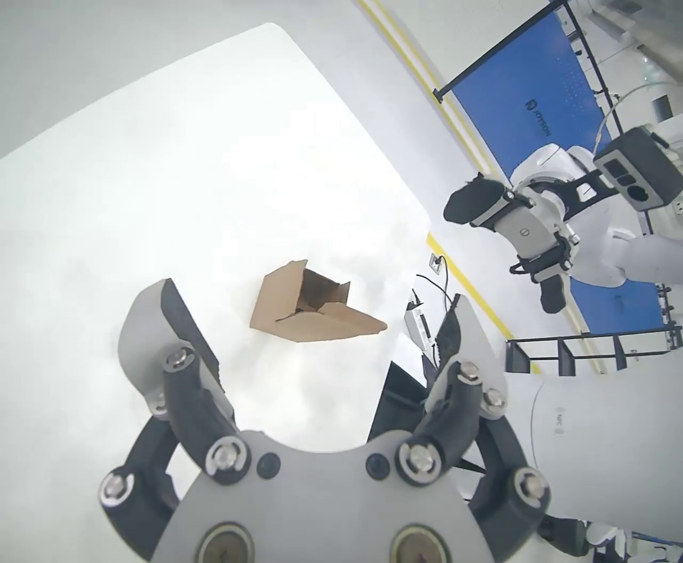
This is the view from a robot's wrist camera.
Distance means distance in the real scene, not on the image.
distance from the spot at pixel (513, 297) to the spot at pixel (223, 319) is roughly 2920 millimetres
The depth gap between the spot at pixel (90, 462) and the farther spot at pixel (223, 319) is 108 millimetres.
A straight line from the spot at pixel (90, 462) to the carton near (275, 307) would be 230 millimetres long.
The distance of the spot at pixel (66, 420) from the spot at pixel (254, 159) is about 400 millimetres.
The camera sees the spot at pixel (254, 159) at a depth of 406 millimetres.
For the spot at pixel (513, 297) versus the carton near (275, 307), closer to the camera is the carton near (275, 307).
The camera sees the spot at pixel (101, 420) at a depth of 232 millimetres.
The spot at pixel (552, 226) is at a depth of 248 millimetres.
